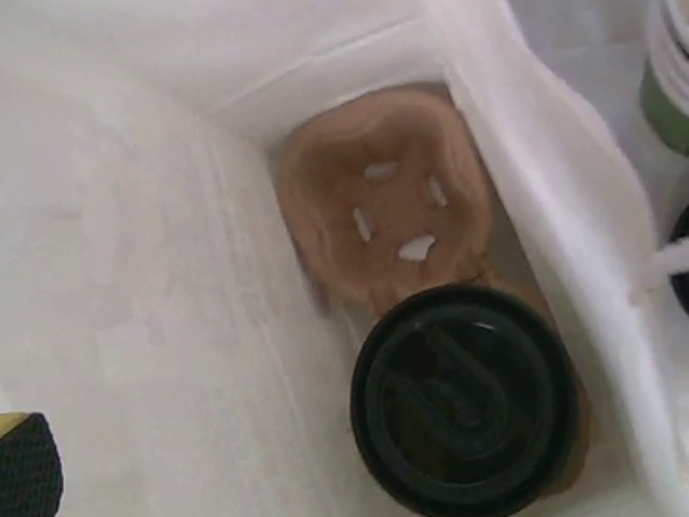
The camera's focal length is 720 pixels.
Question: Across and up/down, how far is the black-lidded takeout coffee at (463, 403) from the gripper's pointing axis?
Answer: It's 2.4 cm to the right and 11.8 cm down in the gripper's frame.

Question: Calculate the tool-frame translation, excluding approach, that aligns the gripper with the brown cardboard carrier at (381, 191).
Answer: The in-plane displacement from the gripper axis to the brown cardboard carrier at (381, 191) amounts to 0.9 cm to the left and 11.0 cm down.

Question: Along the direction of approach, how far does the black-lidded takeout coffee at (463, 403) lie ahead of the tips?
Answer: Around 13.4 cm to go.

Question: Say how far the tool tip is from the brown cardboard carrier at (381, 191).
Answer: 31.5 cm in a straight line.

